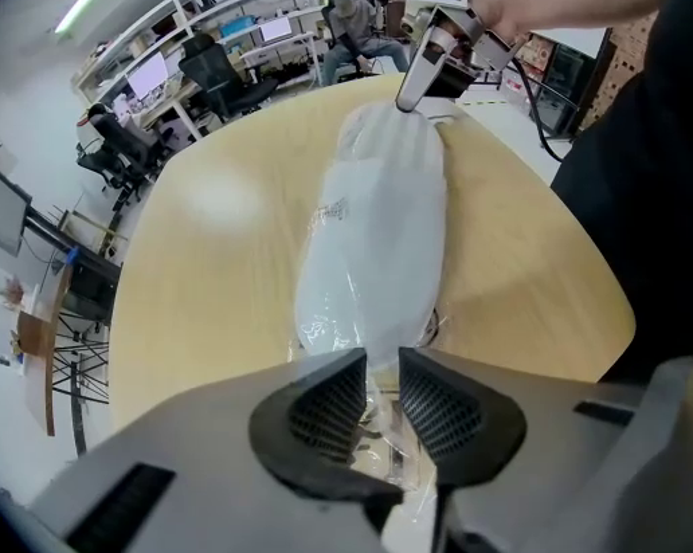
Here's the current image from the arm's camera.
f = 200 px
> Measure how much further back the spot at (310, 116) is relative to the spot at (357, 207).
14.6 centimeters
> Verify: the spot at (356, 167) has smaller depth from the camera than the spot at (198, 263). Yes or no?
yes
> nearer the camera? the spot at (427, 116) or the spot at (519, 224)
the spot at (519, 224)
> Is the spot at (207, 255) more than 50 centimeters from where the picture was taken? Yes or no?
no
